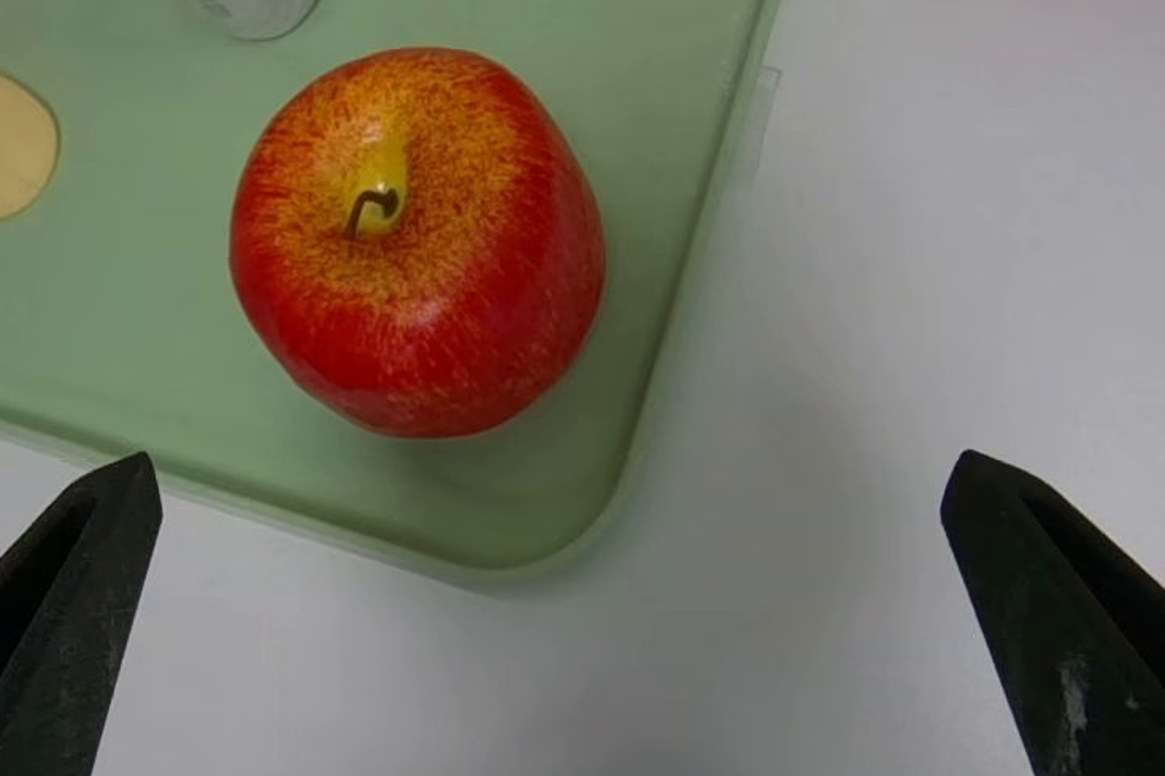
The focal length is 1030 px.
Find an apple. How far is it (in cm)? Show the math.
Position in the image: (416, 238)
Endpoints: (303, 90), (535, 400)
Span in pixels = sqrt((535 - 303)**2 + (400 - 90)**2) = 387 px
Physical span ~ 7.9 cm
Distance from the camera = focal length * physical span / span in pixels = 1030 * 7.9 / 387 = 21.0 cm
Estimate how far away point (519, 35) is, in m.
0.268
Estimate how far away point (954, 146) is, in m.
0.232
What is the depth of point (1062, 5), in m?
0.228
